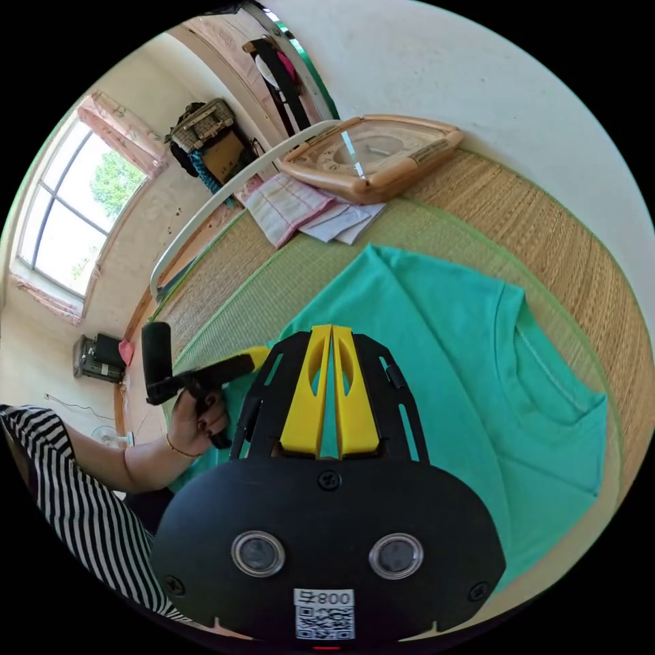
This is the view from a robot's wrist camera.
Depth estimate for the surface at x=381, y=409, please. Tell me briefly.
Looks like 7.1 centimeters.
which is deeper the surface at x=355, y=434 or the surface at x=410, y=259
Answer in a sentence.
The surface at x=410, y=259 is more distant.
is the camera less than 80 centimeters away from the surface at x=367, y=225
yes
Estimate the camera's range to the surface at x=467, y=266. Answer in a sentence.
The depth is 26.3 centimeters.
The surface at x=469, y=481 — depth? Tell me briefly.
Somewhere near 17.0 centimeters.
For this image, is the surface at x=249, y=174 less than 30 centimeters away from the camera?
no
